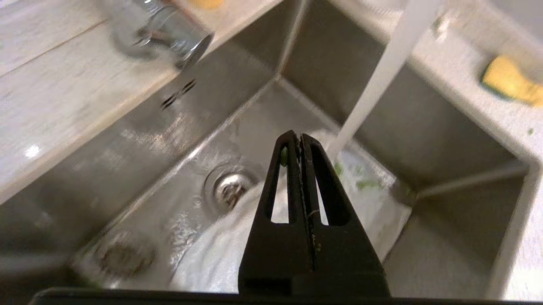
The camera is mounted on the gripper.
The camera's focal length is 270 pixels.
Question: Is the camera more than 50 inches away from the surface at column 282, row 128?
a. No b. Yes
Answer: a.

